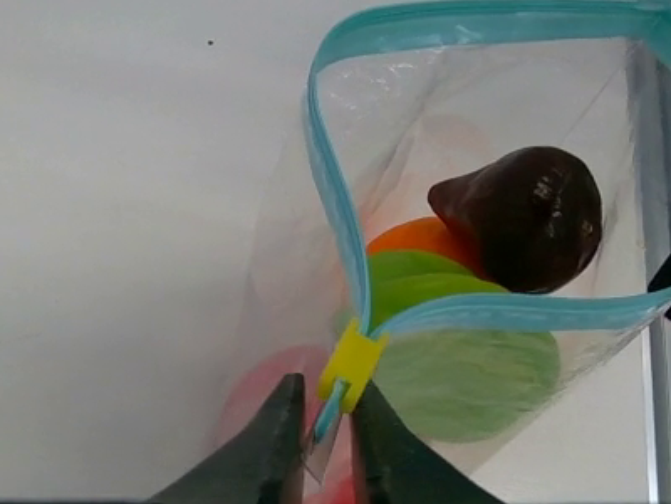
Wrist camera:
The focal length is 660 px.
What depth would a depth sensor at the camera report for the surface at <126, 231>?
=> About 32.0 centimetres.
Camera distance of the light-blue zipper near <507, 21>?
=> About 19.9 centimetres.
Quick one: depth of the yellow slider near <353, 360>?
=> About 13.1 centimetres.
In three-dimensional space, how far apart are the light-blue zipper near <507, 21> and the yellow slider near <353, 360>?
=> About 12.2 centimetres.
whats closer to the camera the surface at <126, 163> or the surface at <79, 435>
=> The surface at <79, 435>.
